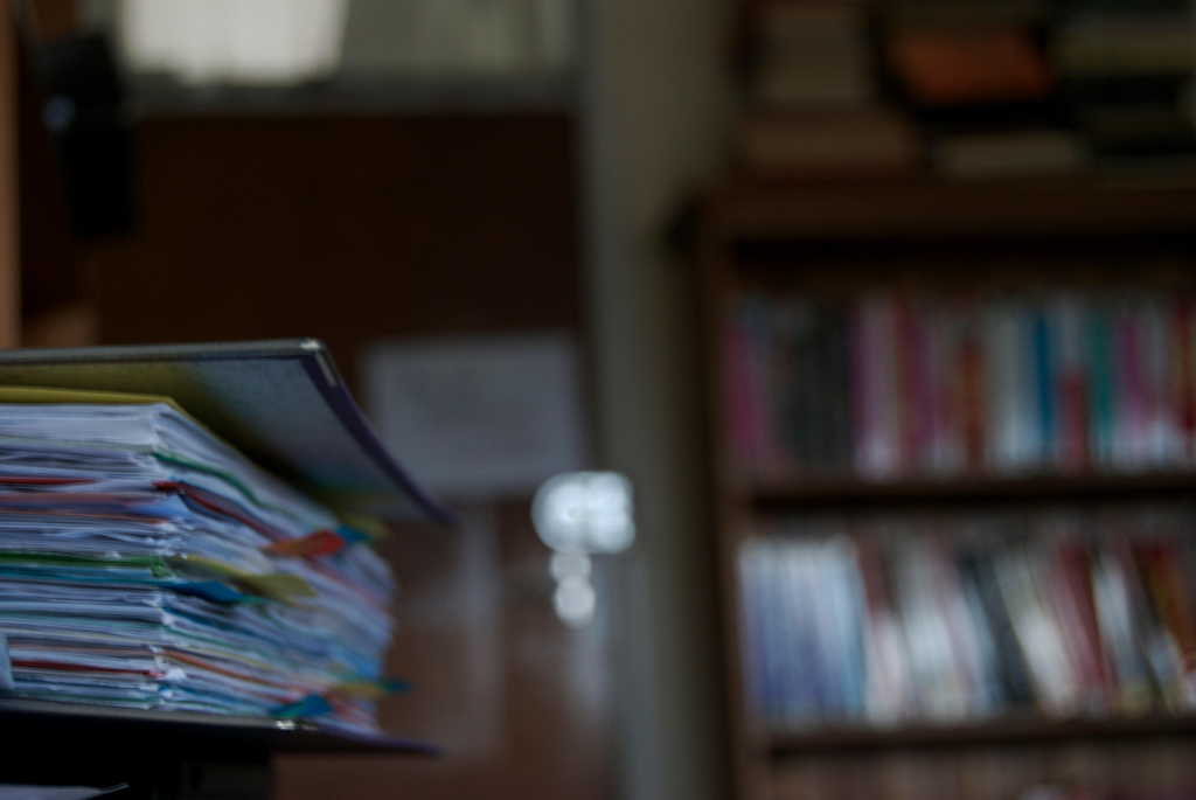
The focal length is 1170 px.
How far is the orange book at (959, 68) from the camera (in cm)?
199.5
